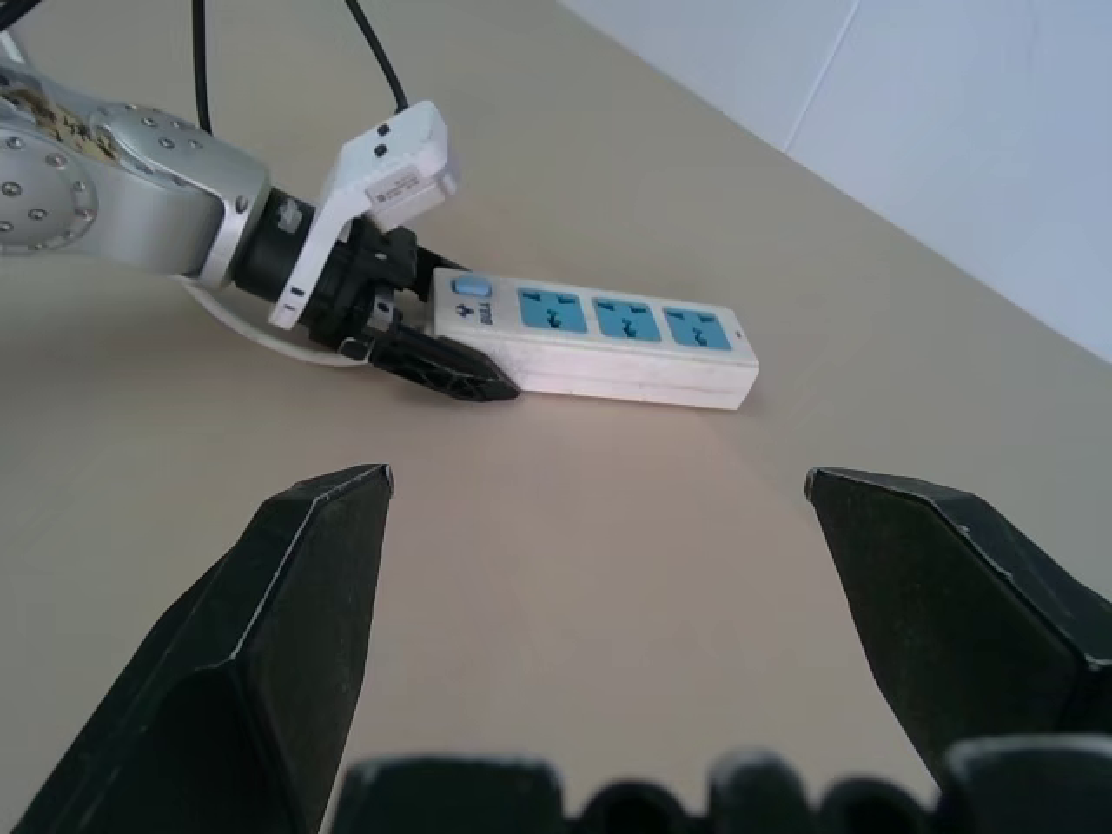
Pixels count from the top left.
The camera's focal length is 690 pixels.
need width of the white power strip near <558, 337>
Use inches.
~2.2 in
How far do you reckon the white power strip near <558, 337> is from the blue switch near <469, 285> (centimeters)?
~5.3 cm
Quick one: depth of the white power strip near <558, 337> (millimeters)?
~342 mm
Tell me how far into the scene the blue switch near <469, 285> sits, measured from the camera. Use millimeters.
~349 mm
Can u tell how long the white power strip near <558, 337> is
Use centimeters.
~17.4 cm
